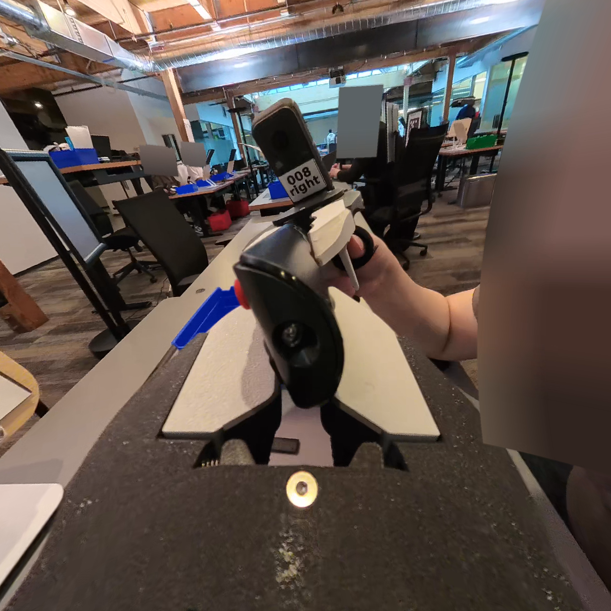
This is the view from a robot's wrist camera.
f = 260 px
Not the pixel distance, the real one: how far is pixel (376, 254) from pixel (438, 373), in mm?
~218 mm
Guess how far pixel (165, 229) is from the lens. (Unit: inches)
~54.1 in
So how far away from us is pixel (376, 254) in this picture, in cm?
~28.1 cm
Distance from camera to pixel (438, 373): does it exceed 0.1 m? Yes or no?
no
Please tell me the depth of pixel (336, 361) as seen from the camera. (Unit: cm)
~6.8 cm
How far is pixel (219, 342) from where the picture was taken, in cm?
~9.0 cm
